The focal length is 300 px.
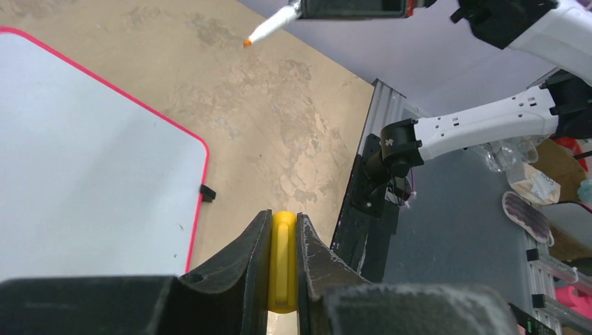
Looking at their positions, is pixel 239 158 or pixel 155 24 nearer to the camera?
pixel 239 158

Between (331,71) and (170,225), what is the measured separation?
54.4 cm

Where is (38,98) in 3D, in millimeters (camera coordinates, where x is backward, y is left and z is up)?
(-307, 271, 74)

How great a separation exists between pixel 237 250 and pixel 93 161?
328 mm

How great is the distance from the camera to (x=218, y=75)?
60.9 centimetres

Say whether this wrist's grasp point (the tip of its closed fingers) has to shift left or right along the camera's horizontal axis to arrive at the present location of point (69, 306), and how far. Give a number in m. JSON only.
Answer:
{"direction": "left", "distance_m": 0.017}

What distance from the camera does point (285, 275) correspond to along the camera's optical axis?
0.12 metres

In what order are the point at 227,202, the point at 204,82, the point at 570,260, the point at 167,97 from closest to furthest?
the point at 227,202 < the point at 167,97 < the point at 204,82 < the point at 570,260

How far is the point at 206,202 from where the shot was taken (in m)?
0.49

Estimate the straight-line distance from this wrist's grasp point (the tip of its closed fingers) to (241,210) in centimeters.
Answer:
37.2

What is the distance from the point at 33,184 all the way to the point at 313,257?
0.33m

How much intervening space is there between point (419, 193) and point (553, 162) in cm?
101.5

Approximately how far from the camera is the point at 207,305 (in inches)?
1.73

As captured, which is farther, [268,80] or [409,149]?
[268,80]

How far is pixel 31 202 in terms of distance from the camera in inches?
11.20

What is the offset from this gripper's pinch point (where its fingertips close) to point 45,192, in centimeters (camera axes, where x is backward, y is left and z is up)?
(-14.6, 24.6, 0.2)

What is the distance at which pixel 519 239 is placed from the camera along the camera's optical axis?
0.75 metres

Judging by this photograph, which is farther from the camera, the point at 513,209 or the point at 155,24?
the point at 513,209

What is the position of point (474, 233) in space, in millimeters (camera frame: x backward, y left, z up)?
(-699, -408, -149)

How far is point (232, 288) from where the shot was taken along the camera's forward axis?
6.1 centimetres

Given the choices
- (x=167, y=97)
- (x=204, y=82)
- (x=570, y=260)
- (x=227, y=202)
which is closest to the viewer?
(x=227, y=202)

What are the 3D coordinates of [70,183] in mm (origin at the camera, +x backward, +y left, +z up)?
(-314, 244, -15)

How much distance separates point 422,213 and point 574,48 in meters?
0.41

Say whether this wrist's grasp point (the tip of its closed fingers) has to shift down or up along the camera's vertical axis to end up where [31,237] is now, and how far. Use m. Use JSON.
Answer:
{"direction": "down", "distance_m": 0.039}

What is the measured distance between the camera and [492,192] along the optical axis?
795 mm

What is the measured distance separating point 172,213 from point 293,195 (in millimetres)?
222

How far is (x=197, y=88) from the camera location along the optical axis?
57.6 cm
